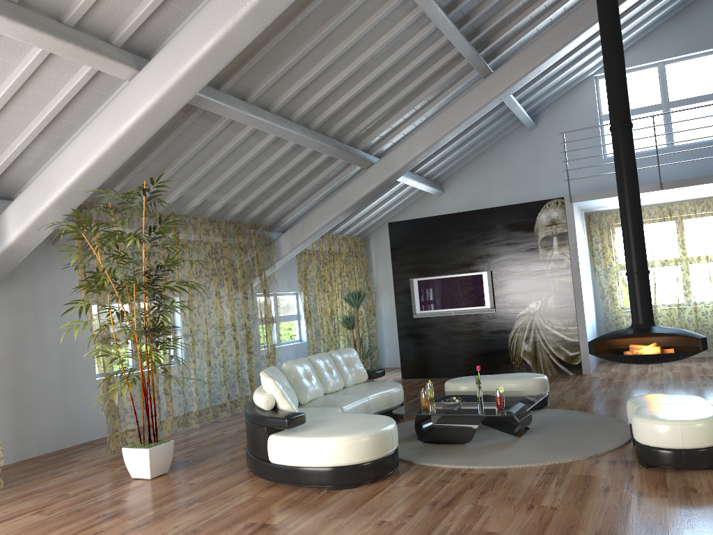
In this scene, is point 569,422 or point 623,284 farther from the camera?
point 623,284

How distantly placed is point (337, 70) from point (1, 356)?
14.9ft

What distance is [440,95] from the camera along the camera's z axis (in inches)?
334

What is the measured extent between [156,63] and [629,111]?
4982mm

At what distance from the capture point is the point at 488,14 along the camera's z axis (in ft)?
23.6

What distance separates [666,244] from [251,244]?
9736 millimetres

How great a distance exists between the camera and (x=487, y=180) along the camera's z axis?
445 inches

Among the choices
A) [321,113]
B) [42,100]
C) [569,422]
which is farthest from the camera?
[321,113]

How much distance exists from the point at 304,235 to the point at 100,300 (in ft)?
24.2

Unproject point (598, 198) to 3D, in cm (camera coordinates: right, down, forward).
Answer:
(348, -100, 888)

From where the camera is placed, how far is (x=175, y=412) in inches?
420

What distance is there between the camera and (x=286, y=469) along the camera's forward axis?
4.50 m

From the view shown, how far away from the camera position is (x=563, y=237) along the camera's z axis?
9.09 metres

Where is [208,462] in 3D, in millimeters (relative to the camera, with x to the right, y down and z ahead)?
(-1316, 1738, 5493)

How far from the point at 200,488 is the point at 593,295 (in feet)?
25.5

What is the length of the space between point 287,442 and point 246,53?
3.49 metres

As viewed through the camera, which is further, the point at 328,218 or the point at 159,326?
the point at 328,218

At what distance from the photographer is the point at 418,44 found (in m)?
7.04

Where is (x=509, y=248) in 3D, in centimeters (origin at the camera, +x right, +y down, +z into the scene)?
(234, -29, 944)

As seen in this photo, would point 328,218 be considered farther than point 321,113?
Yes

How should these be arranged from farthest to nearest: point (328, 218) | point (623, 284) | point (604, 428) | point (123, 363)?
1. point (623, 284)
2. point (123, 363)
3. point (328, 218)
4. point (604, 428)

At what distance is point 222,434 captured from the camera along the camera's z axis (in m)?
6.76

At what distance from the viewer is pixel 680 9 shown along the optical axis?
989cm
